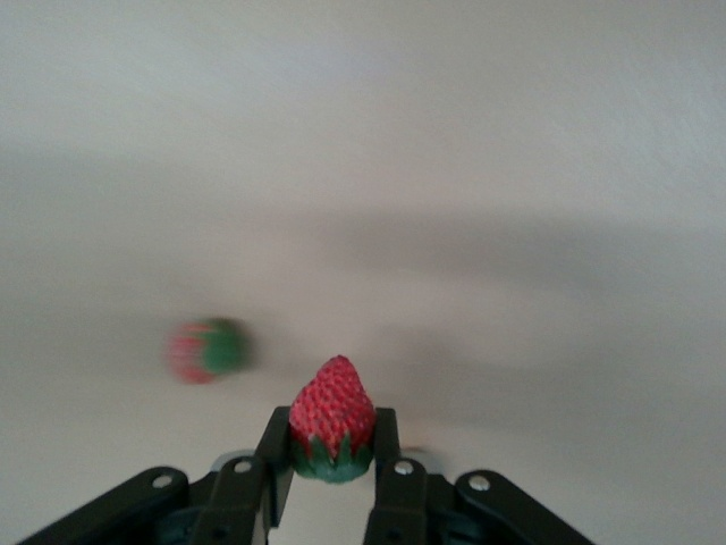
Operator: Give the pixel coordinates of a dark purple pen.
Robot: No dark purple pen in view, so I can't say.
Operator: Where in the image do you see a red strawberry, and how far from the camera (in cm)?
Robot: (332, 418), 14.0 centimetres
